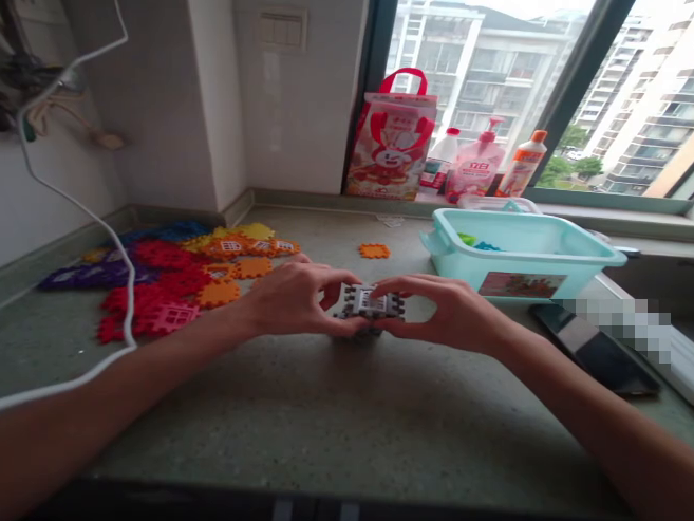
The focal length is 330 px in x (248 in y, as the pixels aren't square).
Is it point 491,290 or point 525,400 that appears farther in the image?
point 491,290

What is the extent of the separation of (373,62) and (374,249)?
1.680 ft

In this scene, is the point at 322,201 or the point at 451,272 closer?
the point at 451,272

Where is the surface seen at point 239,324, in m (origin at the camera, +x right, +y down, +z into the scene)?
(-0.102, 0.078, 0.326)

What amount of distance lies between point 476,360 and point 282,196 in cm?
59.5

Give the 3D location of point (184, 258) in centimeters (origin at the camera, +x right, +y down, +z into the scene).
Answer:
(-25.9, -0.6, 52.4)

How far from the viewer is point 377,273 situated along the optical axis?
555 millimetres

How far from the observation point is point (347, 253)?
58.6 cm

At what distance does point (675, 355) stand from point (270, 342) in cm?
47.9

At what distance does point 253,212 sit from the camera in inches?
28.42

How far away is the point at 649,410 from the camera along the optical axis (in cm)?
37.7

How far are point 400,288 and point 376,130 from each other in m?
0.413

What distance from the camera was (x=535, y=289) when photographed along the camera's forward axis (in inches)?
19.40

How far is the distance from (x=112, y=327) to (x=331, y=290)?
268 mm

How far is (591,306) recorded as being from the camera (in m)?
0.521

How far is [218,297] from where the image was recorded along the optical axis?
45.8 centimetres

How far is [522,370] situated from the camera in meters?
0.322

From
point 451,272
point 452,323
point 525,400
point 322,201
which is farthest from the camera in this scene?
point 322,201

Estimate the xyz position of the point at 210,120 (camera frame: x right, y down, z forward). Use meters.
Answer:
(-0.220, -0.295, 0.486)

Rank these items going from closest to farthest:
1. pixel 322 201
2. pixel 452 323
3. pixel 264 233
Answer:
pixel 452 323, pixel 264 233, pixel 322 201

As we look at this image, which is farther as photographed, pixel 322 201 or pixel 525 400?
pixel 322 201

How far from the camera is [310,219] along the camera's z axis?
2.320 feet

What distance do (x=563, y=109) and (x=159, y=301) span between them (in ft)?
2.983
